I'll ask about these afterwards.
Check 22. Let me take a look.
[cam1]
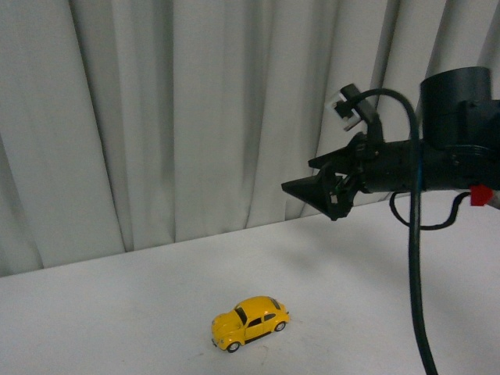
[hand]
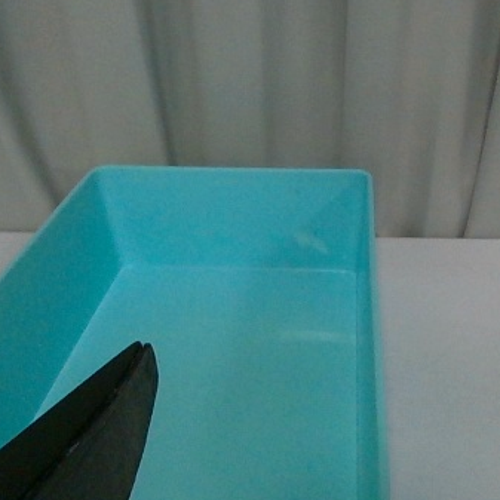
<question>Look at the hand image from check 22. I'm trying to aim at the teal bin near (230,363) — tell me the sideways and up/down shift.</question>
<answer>8.4 cm to the left / 24.5 cm down</answer>
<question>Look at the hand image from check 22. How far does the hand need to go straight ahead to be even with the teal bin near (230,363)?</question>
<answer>25.5 cm</answer>
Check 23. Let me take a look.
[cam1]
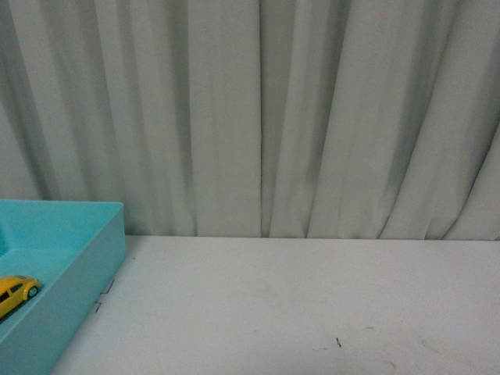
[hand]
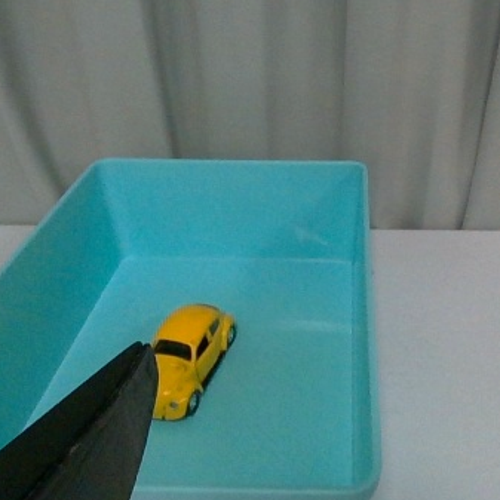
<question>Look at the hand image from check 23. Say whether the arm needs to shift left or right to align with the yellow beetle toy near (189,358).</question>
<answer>left</answer>
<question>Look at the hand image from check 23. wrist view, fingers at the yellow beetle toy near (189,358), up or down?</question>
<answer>down</answer>
